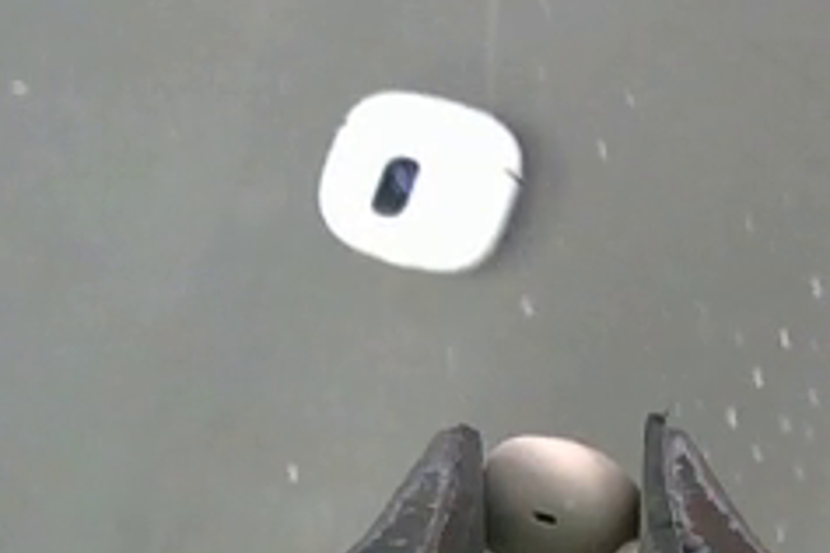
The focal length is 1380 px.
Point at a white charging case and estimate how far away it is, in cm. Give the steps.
Location: (422, 173)
Edge pixels: (327, 155), (512, 208)
Span in the image = sqrt((512 - 327)**2 + (208 - 155)**2) = 192 px
True span ~ 5.4 cm
Depth = focal length * true span / span in the image = 1380 * 5.4 / 192 = 38.8 cm
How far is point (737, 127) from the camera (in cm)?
36.7
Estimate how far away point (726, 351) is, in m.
0.349
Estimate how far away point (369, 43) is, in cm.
40.8
